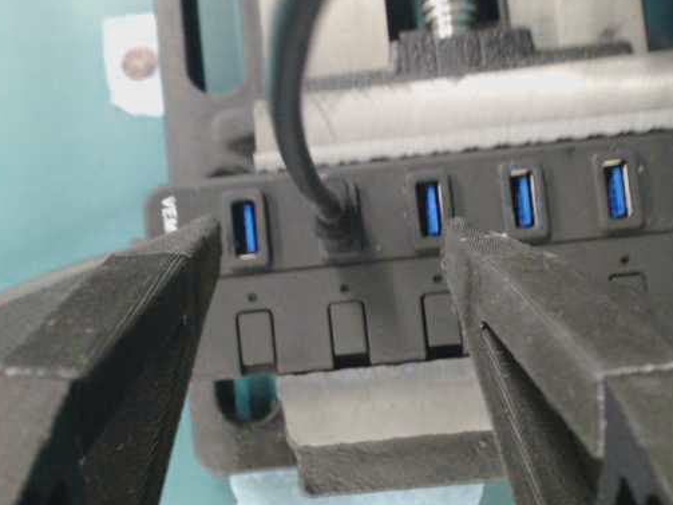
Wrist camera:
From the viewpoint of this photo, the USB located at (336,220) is 6.8 in away.
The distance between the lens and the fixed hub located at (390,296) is 7.6 in.
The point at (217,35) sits 10.0 in from the camera.
